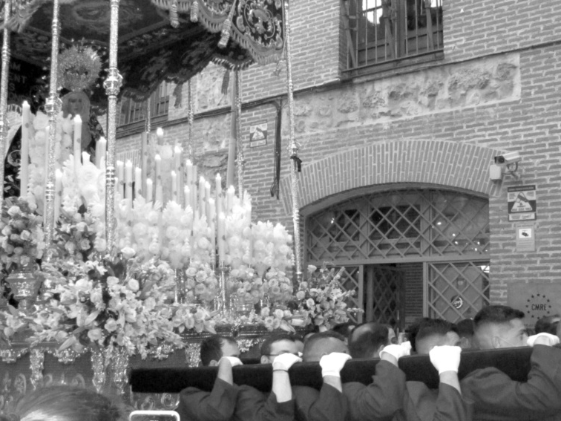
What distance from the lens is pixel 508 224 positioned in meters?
7.60

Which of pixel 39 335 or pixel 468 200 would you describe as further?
pixel 468 200

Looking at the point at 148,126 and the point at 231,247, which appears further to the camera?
the point at 148,126

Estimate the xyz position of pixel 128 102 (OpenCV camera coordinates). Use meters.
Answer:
(-2.46, -1.73, 11.62)

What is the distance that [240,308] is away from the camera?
559cm

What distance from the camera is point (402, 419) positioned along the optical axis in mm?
3350

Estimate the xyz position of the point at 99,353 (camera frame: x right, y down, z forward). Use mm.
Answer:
(-1016, 806, 4017)

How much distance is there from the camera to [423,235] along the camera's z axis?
340 inches

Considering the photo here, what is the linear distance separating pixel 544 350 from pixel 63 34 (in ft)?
19.7

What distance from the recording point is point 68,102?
7.03 m

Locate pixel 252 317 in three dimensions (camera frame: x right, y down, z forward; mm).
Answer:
(-216, 830, 5513)

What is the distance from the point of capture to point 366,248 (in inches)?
358

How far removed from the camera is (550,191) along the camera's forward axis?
7.39 meters

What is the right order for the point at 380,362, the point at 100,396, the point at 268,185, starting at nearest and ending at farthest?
the point at 100,396 → the point at 380,362 → the point at 268,185

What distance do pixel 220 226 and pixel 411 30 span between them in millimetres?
4760

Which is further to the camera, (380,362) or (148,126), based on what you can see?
(148,126)

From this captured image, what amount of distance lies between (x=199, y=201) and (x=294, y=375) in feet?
8.28

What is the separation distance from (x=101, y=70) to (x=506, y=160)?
449cm

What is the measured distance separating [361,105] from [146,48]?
2876mm

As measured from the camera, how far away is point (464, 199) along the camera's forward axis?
8374mm

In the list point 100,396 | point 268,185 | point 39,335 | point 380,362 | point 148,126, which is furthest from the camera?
point 268,185

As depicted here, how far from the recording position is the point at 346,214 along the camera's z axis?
9.31m

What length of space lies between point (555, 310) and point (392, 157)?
8.68 ft
